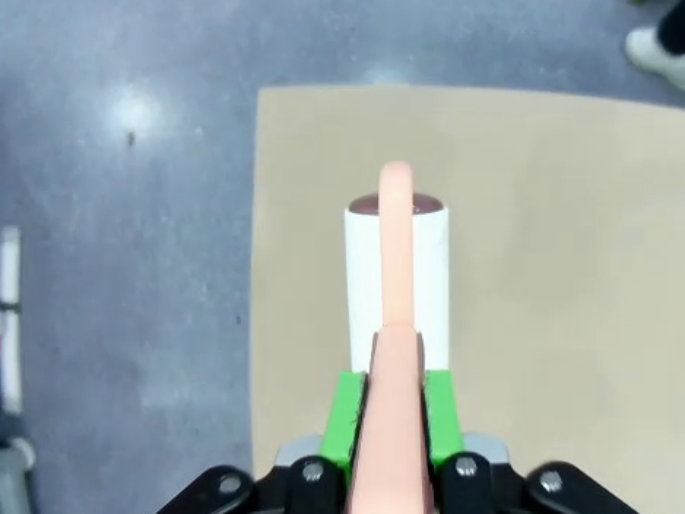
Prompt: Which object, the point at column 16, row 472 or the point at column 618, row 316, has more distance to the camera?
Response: The point at column 16, row 472, by depth.

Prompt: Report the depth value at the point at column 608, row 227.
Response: 367 millimeters.

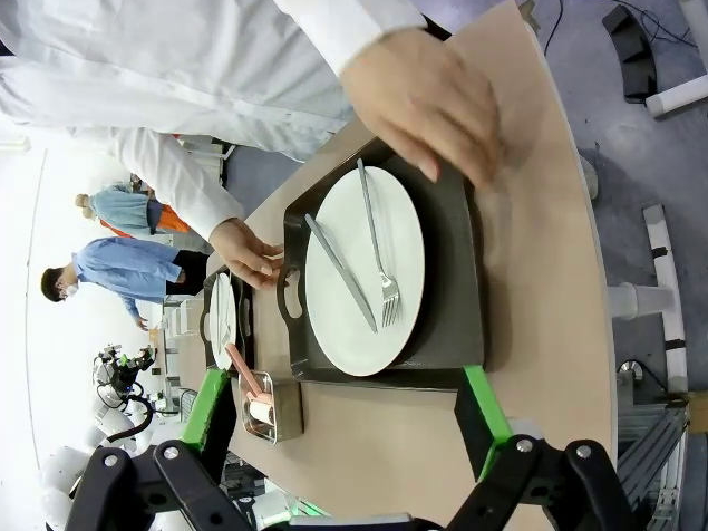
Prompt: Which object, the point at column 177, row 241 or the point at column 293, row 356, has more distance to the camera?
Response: The point at column 177, row 241, by depth.

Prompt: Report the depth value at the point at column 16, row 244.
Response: 3511 millimeters.

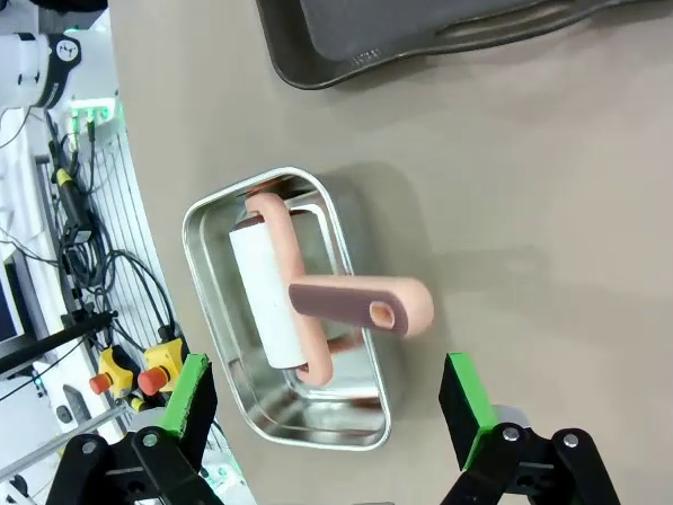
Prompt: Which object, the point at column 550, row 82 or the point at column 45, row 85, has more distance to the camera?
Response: The point at column 45, row 85, by depth.

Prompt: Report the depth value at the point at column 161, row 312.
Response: 649 millimeters.

